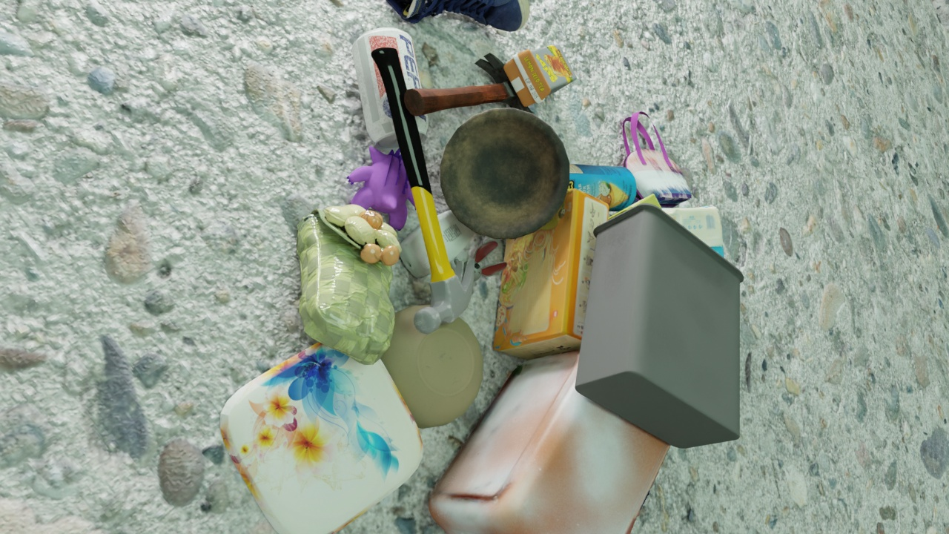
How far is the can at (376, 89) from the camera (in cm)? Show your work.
Opposite edges: (374, 28), (396, 148)
Physical size ≈ 15.3 cm
Size in pixels = √((396 − 374)² + (148 − 28)²) = 122 px
Focal length ≈ 680 px
Depth = focal length × physical size ÷ size in pixels = 680 × 15.3 ÷ 122 = 85.3 cm
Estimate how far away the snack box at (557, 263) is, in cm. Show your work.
Opposite edges: (570, 189), (532, 358)
Physical size ≈ 22.9 cm
Size in pixels = √((570 − 532)² + (358 − 189)²) = 173 px
Depth = focal length × physical size ÷ size in pixels = 680 × 22.9 ÷ 173 = 90.0 cm
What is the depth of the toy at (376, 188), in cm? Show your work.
Opposite edges: (398, 150), (397, 230)
Physical size ≈ 9.9 cm
Size in pixels = √((398 − 397)² + (230 − 150)²) = 80 px
Depth = focal length × physical size ÷ size in pixels = 680 × 9.9 ÷ 80 = 84.2 cm
